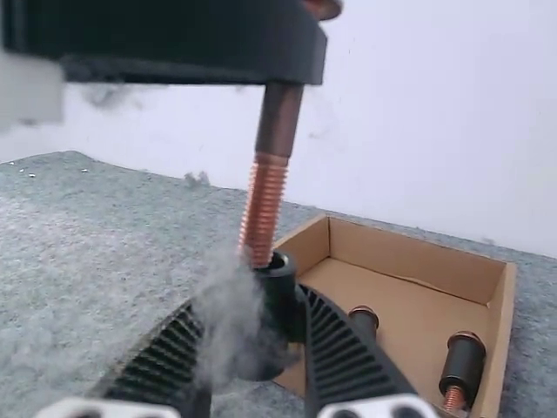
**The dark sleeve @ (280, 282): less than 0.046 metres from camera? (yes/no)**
no

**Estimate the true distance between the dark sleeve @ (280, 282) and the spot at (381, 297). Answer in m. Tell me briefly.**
Roughly 0.205 metres.

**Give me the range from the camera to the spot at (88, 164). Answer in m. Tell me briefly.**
0.600 metres from the camera.

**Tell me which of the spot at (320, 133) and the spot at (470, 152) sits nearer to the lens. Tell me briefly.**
The spot at (470, 152), by the look of it.

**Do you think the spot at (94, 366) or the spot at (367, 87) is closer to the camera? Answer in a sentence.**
The spot at (94, 366) is closest.

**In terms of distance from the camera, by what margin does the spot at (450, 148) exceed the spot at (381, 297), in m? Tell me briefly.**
Estimated 0.091 metres.

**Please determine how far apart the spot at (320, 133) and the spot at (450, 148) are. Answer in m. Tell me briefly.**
Roughly 0.135 metres in a straight line.

